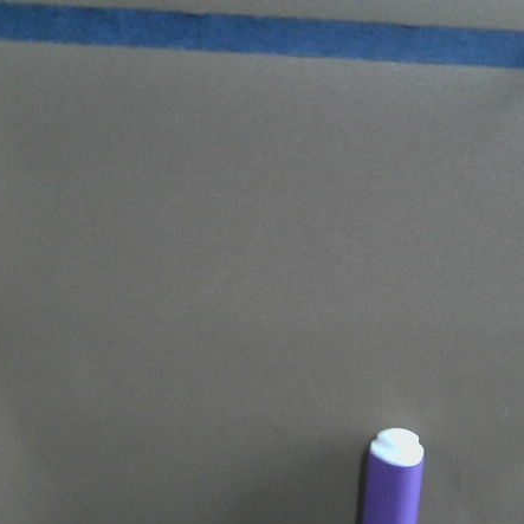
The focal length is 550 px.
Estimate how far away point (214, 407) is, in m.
0.16
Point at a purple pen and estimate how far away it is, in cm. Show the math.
Pixel: (394, 460)
Edges: (365, 496), (419, 501)
Apparent span = √((419 - 365)² + (501 - 496)²) = 54 px
True span ≈ 1.6 cm
Distance = focal length · true span / apparent span = 550 · 1.6 / 54 = 16.3 cm
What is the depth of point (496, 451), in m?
0.17
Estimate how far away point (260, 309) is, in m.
0.16
